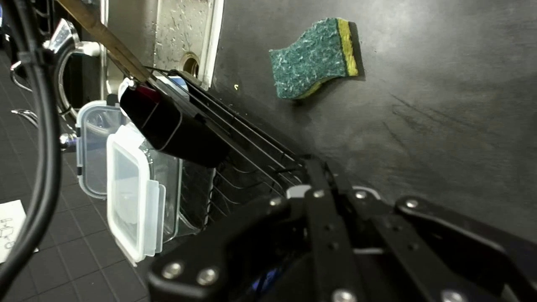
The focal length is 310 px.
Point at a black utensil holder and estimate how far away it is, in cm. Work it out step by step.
Position in the image: (201, 144)
Edges: (159, 151), (184, 110)
Apparent size = √((184 - 159)² + (151 - 110)²) = 48 px
Real size ≈ 5.4 cm
Distance = focal length × real size / apparent size = 310 × 5.4 / 48 = 34.9 cm
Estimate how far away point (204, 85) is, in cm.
57.6
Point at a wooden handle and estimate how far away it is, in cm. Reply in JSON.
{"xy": [109, 42], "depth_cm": 28.7}
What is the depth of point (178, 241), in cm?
59.0
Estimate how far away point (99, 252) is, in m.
0.607
